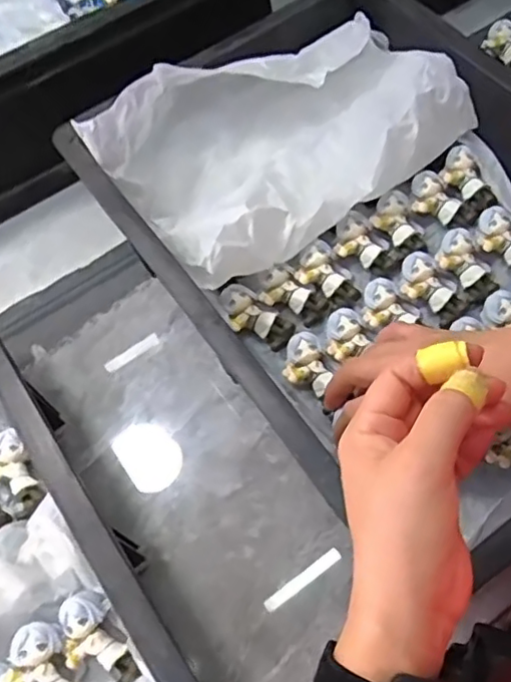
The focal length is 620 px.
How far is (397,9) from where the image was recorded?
524 millimetres

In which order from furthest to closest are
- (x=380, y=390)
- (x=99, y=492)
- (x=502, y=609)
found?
1. (x=99, y=492)
2. (x=502, y=609)
3. (x=380, y=390)

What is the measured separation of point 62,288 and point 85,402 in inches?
4.75

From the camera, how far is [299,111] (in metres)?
0.563

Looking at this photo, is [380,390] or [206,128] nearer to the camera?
[380,390]

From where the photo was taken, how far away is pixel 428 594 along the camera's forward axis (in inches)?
8.75

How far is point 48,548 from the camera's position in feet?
1.339

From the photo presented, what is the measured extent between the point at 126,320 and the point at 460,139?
315 millimetres

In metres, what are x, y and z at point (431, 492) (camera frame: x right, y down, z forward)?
(0.068, 0.059, 0.227)

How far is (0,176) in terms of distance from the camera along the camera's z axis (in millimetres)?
586

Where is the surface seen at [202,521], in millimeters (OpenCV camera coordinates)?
(-35, 126, 430)

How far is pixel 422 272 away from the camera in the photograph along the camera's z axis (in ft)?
1.531

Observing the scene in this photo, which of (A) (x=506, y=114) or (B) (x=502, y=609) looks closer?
(B) (x=502, y=609)

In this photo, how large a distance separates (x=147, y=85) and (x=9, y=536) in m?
0.338

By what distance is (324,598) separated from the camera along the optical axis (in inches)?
15.20

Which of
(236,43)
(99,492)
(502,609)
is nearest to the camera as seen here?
(502,609)

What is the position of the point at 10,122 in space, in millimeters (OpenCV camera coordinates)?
(-194, -173, 554)

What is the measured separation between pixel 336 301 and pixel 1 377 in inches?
9.43

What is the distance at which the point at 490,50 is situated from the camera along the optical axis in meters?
0.563

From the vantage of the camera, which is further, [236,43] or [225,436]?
[236,43]

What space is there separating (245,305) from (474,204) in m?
0.206

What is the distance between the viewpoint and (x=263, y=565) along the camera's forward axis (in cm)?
40.6

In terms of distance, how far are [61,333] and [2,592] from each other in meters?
0.213
